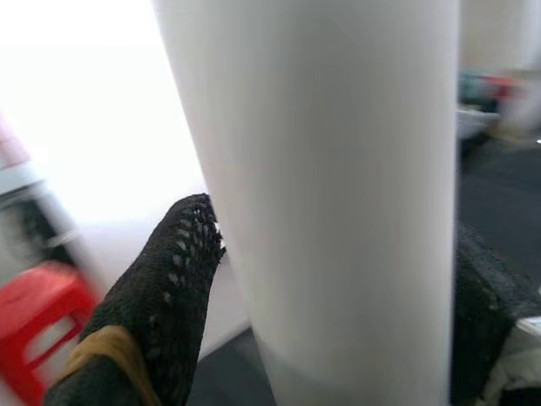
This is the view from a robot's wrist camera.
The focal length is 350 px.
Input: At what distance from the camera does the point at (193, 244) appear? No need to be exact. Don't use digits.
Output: seventy millimetres
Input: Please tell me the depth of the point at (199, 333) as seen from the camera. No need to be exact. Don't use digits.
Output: sixty-four millimetres
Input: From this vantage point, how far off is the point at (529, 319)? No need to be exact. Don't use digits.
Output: fifty-five millimetres
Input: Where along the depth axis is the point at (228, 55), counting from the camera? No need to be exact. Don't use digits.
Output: forty-two millimetres
